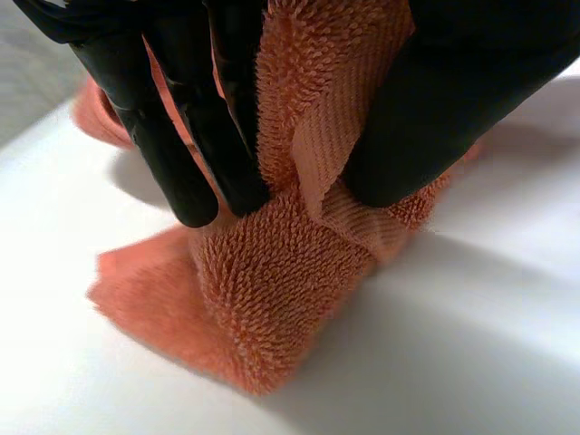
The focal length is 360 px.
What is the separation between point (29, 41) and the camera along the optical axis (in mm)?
597

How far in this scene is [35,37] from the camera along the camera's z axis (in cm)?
60.2

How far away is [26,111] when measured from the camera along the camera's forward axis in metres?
0.617

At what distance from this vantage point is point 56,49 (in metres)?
0.625

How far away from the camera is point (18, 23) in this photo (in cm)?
58.3

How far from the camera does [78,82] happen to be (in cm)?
65.9

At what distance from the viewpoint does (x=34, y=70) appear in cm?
61.1

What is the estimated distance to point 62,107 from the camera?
635 millimetres
